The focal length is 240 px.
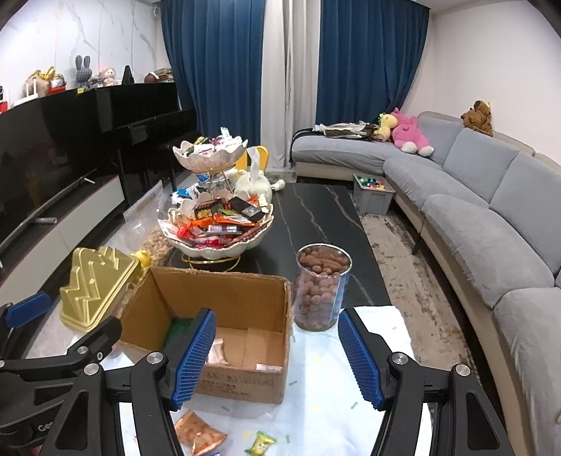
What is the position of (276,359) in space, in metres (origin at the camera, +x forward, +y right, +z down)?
(0.354, -0.006, 0.222)

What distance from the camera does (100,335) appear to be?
0.101 m

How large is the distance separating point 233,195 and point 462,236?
89.8 cm

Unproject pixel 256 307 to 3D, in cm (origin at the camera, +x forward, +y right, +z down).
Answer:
(36.6, -3.9, 13.0)

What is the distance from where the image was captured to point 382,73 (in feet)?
6.475

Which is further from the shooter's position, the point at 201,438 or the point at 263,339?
the point at 263,339

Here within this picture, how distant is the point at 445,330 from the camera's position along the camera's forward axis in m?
0.788

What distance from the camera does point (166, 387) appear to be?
64mm

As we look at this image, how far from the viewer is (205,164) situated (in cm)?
51.9

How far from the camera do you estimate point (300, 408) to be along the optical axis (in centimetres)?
28.4

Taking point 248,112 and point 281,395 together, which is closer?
point 281,395

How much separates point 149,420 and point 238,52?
2.731 metres

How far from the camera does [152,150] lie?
1729 millimetres

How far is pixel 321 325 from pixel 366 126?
207.6cm

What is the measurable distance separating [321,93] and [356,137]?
0.741m

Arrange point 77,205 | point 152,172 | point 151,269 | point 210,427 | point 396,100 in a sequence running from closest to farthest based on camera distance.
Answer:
point 210,427, point 151,269, point 77,205, point 152,172, point 396,100

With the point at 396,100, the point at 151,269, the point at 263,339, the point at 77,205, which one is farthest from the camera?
the point at 396,100

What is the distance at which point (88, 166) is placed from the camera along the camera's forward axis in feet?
4.252

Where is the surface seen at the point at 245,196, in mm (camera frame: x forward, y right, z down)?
(671, -100, -91)

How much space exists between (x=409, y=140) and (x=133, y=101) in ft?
8.176

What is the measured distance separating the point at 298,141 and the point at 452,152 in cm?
133.2

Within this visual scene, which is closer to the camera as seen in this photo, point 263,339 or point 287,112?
point 263,339

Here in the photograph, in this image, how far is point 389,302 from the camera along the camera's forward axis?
476 mm
